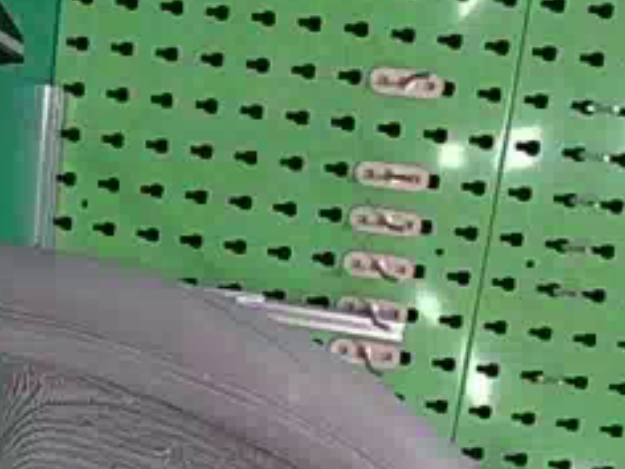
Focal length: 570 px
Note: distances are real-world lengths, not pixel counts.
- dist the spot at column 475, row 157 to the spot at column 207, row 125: 10.8 inches
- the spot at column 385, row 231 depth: 23.5 inches
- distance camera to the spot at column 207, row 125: 23.2 inches
